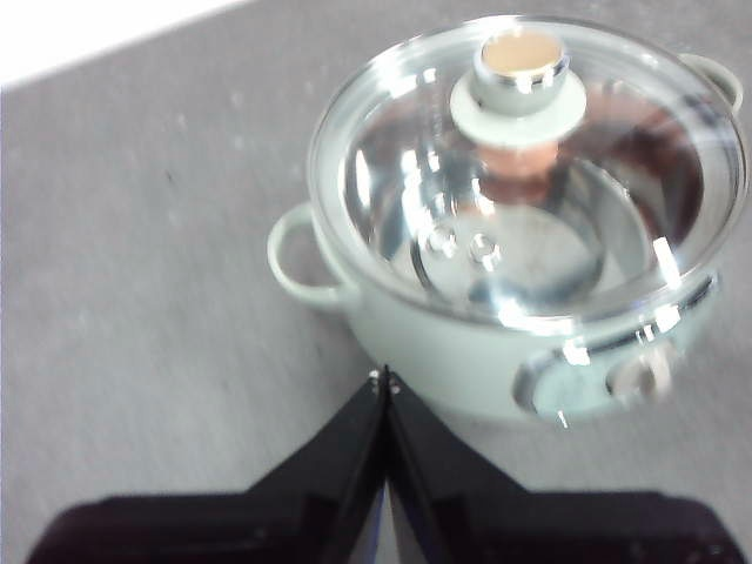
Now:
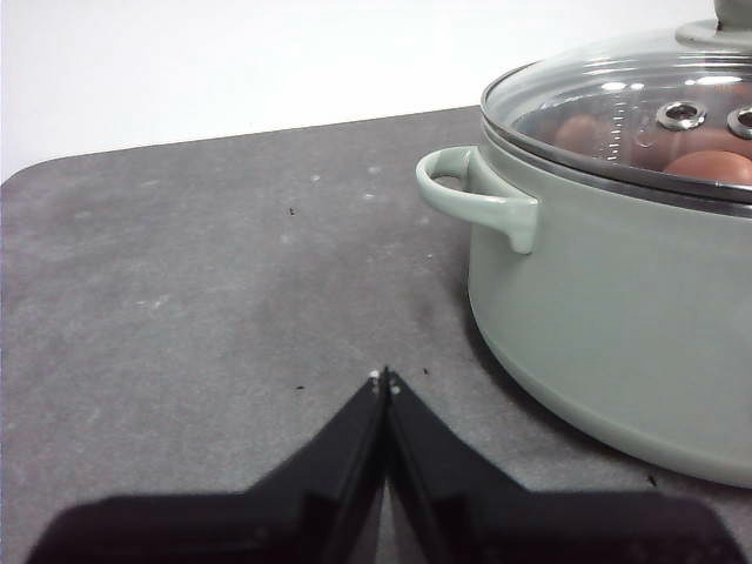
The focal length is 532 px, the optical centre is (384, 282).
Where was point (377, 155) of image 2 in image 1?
[237, 73]
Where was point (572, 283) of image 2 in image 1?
[393, 331]
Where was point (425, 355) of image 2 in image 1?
[318, 337]
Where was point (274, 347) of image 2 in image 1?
[195, 347]
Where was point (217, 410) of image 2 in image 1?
[168, 417]
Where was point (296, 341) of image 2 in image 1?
[212, 337]
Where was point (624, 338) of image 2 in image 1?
[431, 362]
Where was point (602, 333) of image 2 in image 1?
[418, 357]
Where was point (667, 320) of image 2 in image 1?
[451, 358]
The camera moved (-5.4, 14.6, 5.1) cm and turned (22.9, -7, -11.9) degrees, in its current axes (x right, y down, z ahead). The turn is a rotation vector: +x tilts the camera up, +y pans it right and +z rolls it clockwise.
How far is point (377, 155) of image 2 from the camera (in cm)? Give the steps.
Match in image 1: (237, 73)
Lens distortion: small
Corrected for the turn = (237, 73) rotated by (-22.9, 7, 11.9) degrees = (334, 280)
Shift in y = 280 − 155 = 125 px
Pixels from centre = 280 − 282 = -2 px
Depth = (focal length × move down − pixels from centre × move ahead) ÷ shift = (532 × 14.6 − (-2) × 5.1) ÷ 125 = (7767.2 − (-10.2)) ÷ 125 = 7777.4 ÷ 125 = 62.2 cm
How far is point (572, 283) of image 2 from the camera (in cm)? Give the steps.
Match in image 1: (393, 331)
Lens distortion: small
Corrected for the turn = (393, 331) rotated by (-22.9, 7, 11.9) degrees = (428, 575)
Shift in y = 575 − 283 = 292 px
Pixels from centre = 575 − 282 = 293 px
Depth = (focal length × move down − pixels from centre × move ahead) ÷ shift = (532 × 14.6 − 293 × 5.1) ÷ 292 = (7767.2 − 1494.3) ÷ 292 = 6272.9 ÷ 292 = 21.5 cm
